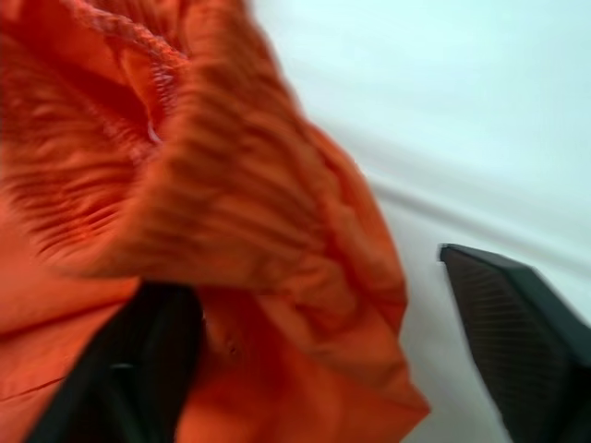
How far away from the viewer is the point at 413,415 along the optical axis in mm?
88

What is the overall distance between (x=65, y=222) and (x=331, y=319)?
57 millimetres

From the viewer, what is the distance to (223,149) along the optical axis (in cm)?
6.3

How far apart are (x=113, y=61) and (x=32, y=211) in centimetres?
4.3

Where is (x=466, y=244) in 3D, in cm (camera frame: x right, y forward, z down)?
(5.7, 11.7, 0.7)

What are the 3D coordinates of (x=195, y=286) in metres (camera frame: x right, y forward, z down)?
(-0.019, 0.071, 0.013)

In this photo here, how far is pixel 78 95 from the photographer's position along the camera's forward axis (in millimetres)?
89

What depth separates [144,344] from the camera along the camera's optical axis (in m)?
0.06

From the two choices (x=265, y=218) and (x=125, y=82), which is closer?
(x=265, y=218)

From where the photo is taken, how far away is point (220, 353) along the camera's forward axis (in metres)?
0.08

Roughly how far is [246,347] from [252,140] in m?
0.04

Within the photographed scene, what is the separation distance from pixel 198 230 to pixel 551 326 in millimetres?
63

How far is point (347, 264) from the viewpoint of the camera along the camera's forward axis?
7.6 centimetres

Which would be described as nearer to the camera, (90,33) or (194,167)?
(194,167)

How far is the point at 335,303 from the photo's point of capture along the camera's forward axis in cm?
7.1

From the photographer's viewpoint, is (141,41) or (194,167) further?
(141,41)

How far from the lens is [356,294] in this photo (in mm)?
78

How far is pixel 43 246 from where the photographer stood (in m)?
0.07

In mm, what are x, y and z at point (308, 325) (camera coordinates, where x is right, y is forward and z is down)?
(3, 69, 20)

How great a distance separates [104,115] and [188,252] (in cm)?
5.0

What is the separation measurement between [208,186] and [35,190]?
39 mm
